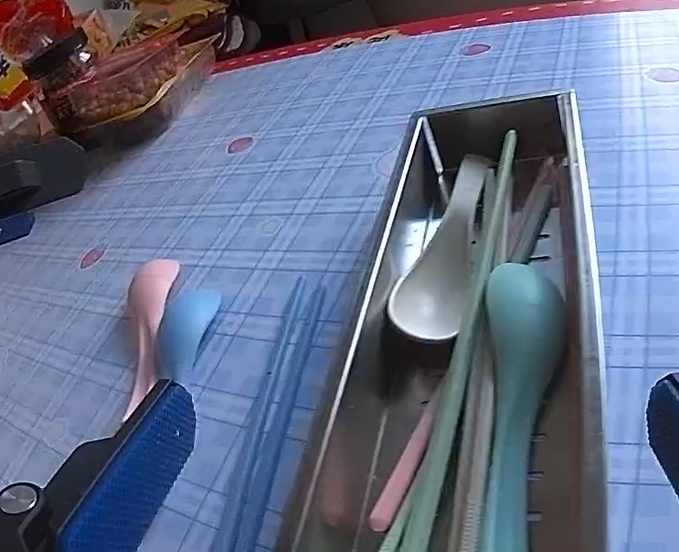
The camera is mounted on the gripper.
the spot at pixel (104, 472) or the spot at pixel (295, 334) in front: the spot at pixel (104, 472)
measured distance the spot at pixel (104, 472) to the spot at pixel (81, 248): 41.6 cm
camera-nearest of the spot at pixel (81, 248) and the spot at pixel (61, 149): the spot at pixel (61, 149)
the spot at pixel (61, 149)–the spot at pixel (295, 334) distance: 15.7 cm
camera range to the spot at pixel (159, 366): 29.4 cm
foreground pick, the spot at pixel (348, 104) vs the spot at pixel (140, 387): the spot at pixel (140, 387)
